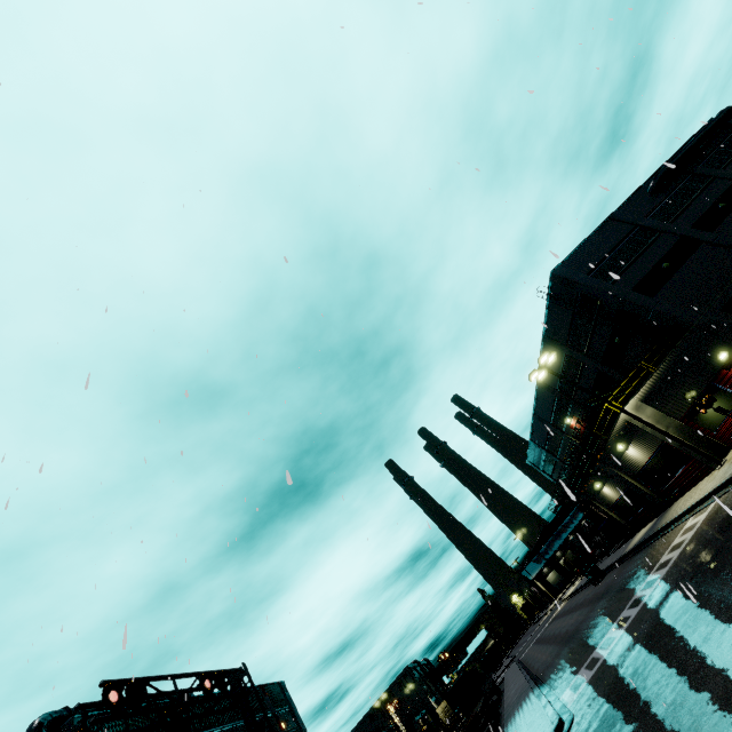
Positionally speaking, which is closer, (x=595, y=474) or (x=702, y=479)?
(x=702, y=479)

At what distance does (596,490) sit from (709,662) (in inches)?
1127

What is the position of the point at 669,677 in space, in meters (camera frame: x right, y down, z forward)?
(6.75, 6.93, 8.14)

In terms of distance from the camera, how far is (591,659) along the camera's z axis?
15.6m

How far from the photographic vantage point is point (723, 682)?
6.28 m

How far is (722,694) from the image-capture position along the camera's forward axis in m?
6.07

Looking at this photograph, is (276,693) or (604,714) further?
(276,693)

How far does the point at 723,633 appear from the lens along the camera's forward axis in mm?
7441

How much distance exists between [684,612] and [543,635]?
155ft

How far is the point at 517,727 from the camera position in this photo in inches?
687

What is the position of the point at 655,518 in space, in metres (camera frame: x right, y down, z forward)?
(21.05, 11.09, 26.58)

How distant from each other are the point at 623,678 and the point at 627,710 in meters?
2.18

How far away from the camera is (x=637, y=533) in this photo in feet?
99.2

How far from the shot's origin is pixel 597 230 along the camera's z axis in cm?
3119

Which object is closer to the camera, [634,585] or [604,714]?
[604,714]

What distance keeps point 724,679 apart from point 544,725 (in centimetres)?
1033

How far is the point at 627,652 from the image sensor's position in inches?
473

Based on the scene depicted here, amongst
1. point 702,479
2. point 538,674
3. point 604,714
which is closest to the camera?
point 604,714

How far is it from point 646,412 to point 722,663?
1792 centimetres

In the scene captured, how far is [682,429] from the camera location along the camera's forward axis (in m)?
20.3

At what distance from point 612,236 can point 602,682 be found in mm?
30667

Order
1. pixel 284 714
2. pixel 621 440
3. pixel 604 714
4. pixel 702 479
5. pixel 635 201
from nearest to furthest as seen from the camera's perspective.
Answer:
pixel 604 714, pixel 702 479, pixel 621 440, pixel 635 201, pixel 284 714

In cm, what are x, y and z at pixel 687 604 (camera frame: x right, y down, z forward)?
(902, 668, 1026)
